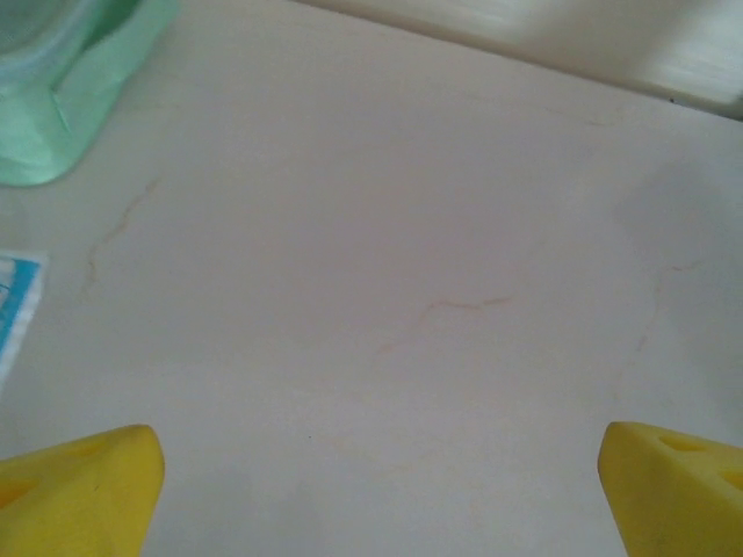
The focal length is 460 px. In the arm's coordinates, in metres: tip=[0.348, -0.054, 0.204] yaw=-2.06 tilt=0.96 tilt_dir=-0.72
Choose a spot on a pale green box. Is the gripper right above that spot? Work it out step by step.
Pale green box: at (47, 105)
Going straight down, the gripper lands at: (279, 490)
Gap right in the picture ≈ -0.149 m
Gap up in the picture ≈ 0.188 m
Picture right, in the arm's axes = (cos(yaw), sin(yaw)) = (cos(-2.06), sin(-2.06)) = (-0.470, -0.883)
Picture up, in the arm's axes = (-sin(yaw), cos(yaw)) = (0.883, -0.470)
Move = gap right * picture right + gap up * picture up = -0.149 * (-0.470, -0.883) + 0.188 * (0.883, -0.470) = (0.236, 0.043) m
New position = tip + move = (0.348, -0.054) + (0.236, 0.043) = (0.584, -0.011) m
Length of the move = sqrt(0.236^2 + 0.043^2) = 0.240 m
Lined up (within 0.02 m)? 0.240 >= 0.02, so no
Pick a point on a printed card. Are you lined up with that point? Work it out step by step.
Printed card: at (12, 302)
Going straight down, the gripper lands at: (279, 490)
Gap right in the picture ≈ -0.155 m
Gap up in the picture ≈ 0.093 m
Picture right, in the arm's axes = (cos(yaw), sin(yaw)) = (cos(-2.06), sin(-2.06)) = (-0.470, -0.883)
Picture up, in the arm's axes = (-sin(yaw), cos(yaw)) = (0.883, -0.470)
Move = gap right * picture right + gap up * picture up = -0.155 * (-0.470, -0.883) + 0.093 * (0.883, -0.470) = (0.155, 0.093) m
New position = tip + move = (0.348, -0.054) + (0.155, 0.093) = (0.503, 0.039) m
Length of the move = sqrt(0.155^2 + 0.093^2) = 0.181 m
Lined up (within 0.02 m)? 0.181 >= 0.02, so no
